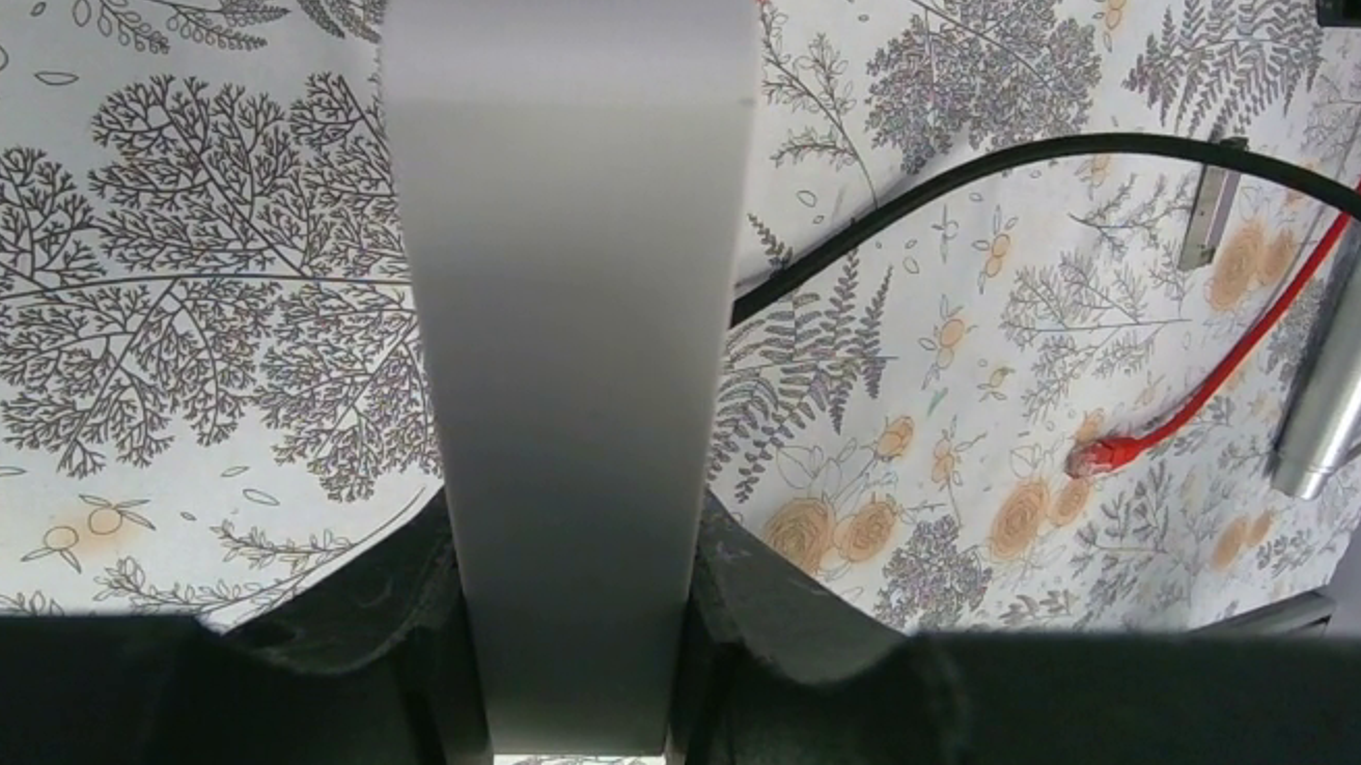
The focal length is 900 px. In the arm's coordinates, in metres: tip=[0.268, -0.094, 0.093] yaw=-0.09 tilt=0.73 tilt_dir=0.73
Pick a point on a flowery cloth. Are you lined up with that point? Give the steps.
Flowery cloth: at (71, 401)
Where the gripper would land if it went straight down: (401, 326)
Gap right in the image ≈ -0.071 m
Gap up in the image ≈ -0.003 m
Image right, in the arm's axes = (cos(yaw), sin(yaw)) = (cos(-0.09), sin(-0.09)) = (0.996, -0.090)
Image up, in the arm's axes = (-sin(yaw), cos(yaw)) = (0.090, 0.996)
Move = gap right × image right + gap up × image up = -0.071 × (0.996, -0.090) + (-0.003) × (0.090, 0.996) = (-0.071, 0.003) m
Target = tip + move = (0.268, -0.094) + (-0.071, 0.003) = (0.197, -0.091) m
Distance to move = √((-0.071)² + 0.003²) = 0.071 m
Lined up (within 0.02 m)? 0.071 ≥ 0.02, so no
